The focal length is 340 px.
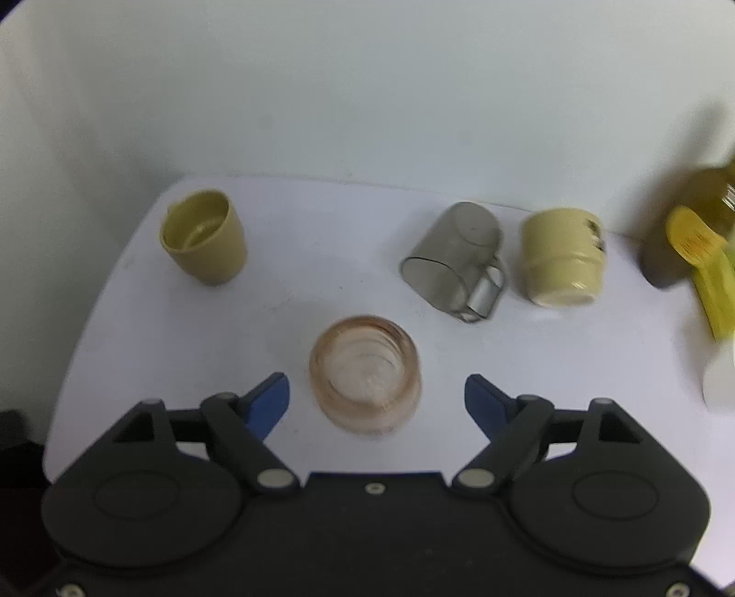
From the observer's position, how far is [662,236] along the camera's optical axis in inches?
10.97

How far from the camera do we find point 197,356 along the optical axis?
30.6 centimetres

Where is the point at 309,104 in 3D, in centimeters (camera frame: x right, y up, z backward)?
(-7.3, 20.2, -31.7)

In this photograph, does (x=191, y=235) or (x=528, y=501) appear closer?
(x=528, y=501)

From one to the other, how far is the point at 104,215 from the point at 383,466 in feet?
2.630

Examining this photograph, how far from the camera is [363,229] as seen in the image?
373 millimetres

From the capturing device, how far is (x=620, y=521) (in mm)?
36

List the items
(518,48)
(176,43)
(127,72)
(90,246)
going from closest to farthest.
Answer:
(518,48) < (176,43) < (127,72) < (90,246)

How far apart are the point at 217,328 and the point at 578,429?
329mm

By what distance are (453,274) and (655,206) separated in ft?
0.974

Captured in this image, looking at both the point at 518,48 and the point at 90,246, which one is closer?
the point at 518,48

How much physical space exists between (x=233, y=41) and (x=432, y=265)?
11.92 inches

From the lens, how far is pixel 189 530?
1.45 inches

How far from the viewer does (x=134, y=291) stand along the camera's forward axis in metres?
0.347

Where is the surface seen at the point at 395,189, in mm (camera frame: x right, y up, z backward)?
(22, 128, -402)

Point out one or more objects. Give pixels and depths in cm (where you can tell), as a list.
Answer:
- grey transparent cup (453,262)
- dark olive bottle (694,216)
- white table (285,303): 33.1 cm
- cream cup (561,257): 25.9 cm
- yellow utensil (704,271)
- clear pinkish ribbed glass cup (365,374)

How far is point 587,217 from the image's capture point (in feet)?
0.845

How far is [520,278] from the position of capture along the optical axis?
0.334 metres
